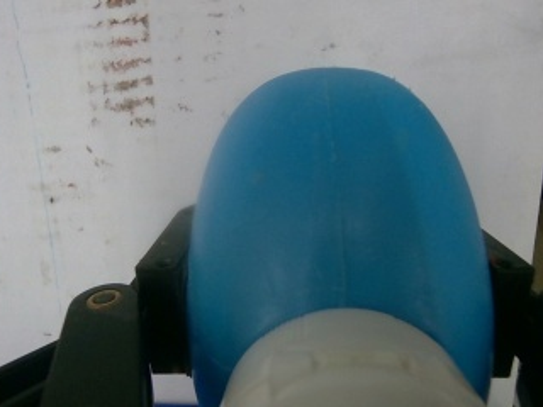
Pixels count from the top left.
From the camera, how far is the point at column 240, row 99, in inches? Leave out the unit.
8
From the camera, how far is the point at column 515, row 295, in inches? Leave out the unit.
3
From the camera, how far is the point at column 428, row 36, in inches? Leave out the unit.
8
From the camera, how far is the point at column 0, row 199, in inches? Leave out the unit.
9
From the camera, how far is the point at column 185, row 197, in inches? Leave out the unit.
9
